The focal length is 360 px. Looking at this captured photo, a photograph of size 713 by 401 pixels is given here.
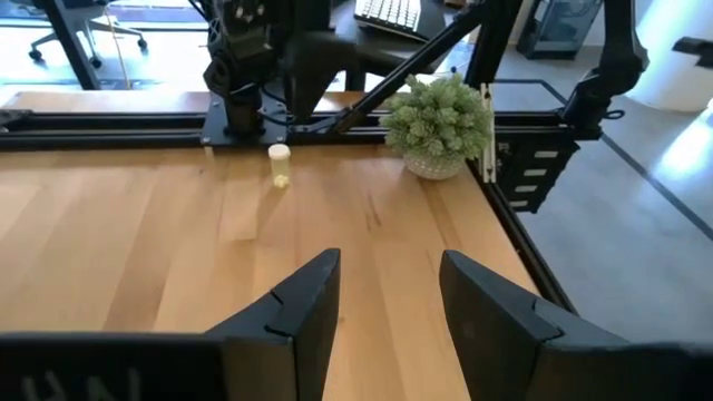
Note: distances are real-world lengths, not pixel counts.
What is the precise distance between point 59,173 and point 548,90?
3.231m

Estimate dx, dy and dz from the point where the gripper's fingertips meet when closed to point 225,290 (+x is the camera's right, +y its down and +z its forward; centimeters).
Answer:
(-15.8, 7.6, 28.8)

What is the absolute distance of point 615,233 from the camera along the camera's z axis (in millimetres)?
1659

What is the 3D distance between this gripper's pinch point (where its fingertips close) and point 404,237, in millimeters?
374

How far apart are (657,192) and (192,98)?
231.3 centimetres

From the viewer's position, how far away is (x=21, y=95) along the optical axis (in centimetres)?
62.1

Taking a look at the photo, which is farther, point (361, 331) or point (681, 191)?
point (681, 191)

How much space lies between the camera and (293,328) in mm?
61

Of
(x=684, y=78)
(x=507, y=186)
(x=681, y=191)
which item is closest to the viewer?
(x=507, y=186)

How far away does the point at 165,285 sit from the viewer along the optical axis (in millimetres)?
394

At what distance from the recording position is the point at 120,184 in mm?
505

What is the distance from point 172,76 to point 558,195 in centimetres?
233.5

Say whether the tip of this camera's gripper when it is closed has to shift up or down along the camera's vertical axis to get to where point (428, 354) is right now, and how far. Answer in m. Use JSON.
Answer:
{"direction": "down", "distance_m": 0.133}

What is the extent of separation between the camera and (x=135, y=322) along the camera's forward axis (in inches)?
14.19

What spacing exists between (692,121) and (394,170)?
3.136 m

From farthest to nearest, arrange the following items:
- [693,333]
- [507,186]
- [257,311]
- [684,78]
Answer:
1. [684,78]
2. [693,333]
3. [507,186]
4. [257,311]

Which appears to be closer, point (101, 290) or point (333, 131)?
point (101, 290)

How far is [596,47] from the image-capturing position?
3611mm

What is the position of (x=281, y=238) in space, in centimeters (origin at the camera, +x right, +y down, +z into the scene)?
(-9.9, 4.4, 45.9)

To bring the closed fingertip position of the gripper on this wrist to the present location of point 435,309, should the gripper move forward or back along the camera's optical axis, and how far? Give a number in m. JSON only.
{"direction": "forward", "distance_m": 0.295}

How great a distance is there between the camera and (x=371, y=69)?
76.9 cm

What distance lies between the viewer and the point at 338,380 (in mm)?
338

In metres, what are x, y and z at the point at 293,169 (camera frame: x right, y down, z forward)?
(-0.103, -0.054, 0.563)

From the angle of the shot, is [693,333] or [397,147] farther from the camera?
[693,333]

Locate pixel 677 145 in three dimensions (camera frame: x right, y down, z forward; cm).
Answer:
(208.0, -38.6, 233.0)

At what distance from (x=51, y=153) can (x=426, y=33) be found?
0.729 meters

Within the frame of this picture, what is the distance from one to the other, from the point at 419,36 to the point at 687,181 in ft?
7.056
